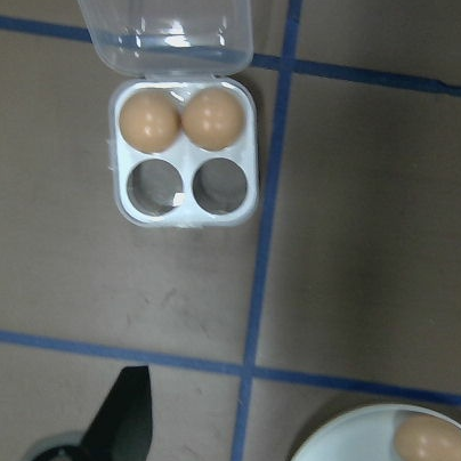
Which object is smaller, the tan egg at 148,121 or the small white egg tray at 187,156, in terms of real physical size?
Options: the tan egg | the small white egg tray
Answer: the tan egg
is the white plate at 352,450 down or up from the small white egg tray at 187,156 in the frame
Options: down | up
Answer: down
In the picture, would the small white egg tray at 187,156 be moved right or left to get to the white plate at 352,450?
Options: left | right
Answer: right
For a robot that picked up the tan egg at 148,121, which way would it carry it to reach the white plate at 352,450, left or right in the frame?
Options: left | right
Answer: right
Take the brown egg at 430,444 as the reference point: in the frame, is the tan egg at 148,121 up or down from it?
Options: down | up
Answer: up
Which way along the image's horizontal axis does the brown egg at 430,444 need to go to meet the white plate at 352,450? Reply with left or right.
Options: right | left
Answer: left
